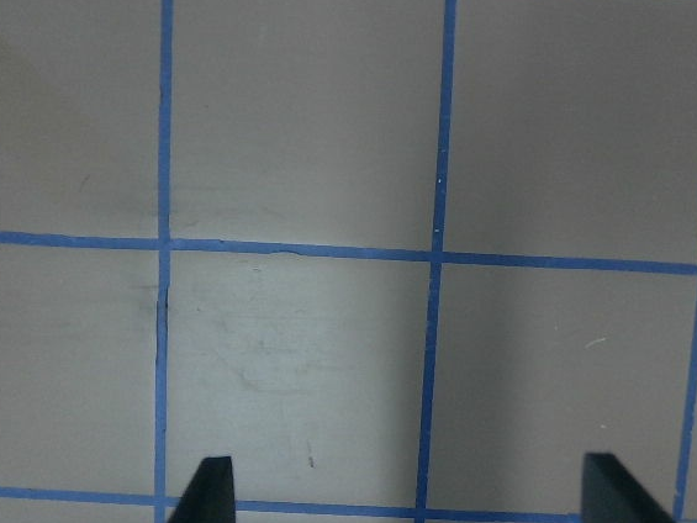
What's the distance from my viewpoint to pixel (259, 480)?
It's about 20.8 in away.
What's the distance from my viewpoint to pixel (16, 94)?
It's about 19.5 in away.
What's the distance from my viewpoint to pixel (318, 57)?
It's about 19.2 in away.
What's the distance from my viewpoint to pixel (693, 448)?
It's about 20.4 in away.
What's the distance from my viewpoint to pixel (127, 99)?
It's about 19.5 in away.
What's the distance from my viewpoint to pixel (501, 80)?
It's about 19.2 in away.
